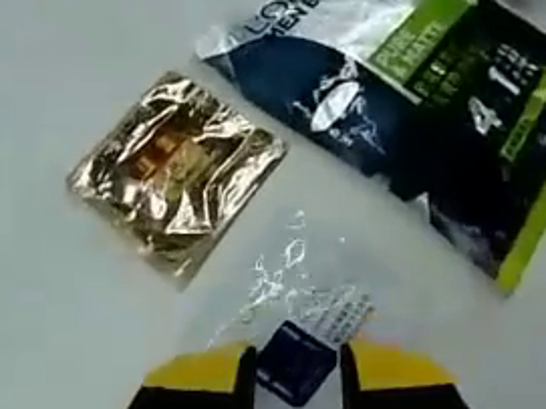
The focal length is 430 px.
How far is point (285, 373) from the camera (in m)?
0.12
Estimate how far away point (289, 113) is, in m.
0.16
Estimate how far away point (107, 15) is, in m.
0.19
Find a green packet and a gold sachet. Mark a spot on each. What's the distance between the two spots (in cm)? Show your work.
Green packet: pixel (407, 73), depth ≈ 16.5 cm
Gold sachet: pixel (184, 160), depth ≈ 15.4 cm
Gap in the image plane ≈ 9.3 cm
Depth gap = 16.5 - 15.4 = 1.1 cm
Straight-line distance = √(gap in the image plane² + depth gap²) = √(9.3² + 1.1²) = 9.4 cm
